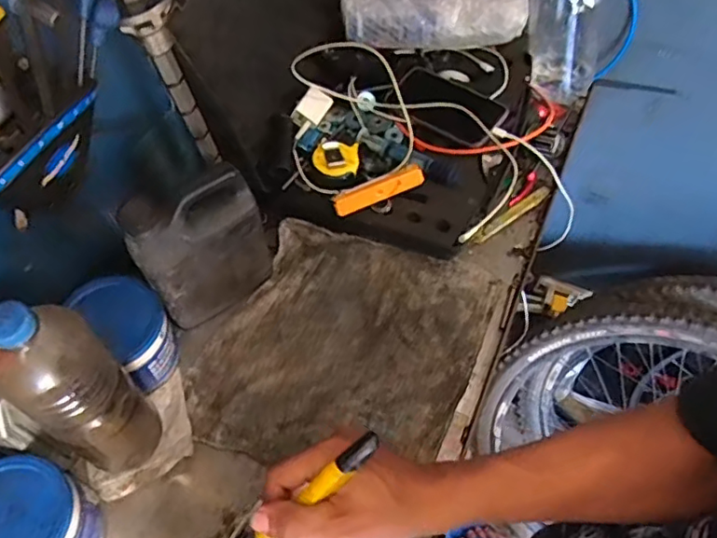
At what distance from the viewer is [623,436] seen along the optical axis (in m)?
0.405

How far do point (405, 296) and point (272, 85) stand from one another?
1.051 ft

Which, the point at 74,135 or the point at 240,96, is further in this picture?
the point at 240,96

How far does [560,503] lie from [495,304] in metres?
0.289

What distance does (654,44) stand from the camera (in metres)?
0.751

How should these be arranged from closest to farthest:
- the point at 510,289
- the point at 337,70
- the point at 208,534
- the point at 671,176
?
1. the point at 208,534
2. the point at 510,289
3. the point at 337,70
4. the point at 671,176

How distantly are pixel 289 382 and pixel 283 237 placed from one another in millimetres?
192

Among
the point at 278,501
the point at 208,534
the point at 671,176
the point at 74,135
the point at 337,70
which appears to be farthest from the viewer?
the point at 671,176

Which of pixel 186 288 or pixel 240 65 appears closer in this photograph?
pixel 186 288

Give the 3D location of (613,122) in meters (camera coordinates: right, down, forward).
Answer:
(0.393, -0.225, 0.870)

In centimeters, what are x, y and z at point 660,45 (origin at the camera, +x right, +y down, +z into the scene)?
(40.1, -29.7, 74.7)

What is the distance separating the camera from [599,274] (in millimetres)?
1185

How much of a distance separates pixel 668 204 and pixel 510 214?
40.0 cm

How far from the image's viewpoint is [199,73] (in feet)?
1.959

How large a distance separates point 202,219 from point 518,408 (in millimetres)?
894

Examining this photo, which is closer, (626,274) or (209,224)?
(209,224)

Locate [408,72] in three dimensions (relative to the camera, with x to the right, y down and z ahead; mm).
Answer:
(70, -275, 795)

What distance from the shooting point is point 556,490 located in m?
0.404

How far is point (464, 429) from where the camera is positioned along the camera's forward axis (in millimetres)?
597

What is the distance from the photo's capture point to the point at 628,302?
40.34 inches

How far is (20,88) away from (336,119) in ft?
1.375

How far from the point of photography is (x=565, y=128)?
807 mm

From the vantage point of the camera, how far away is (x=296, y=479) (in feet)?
1.362
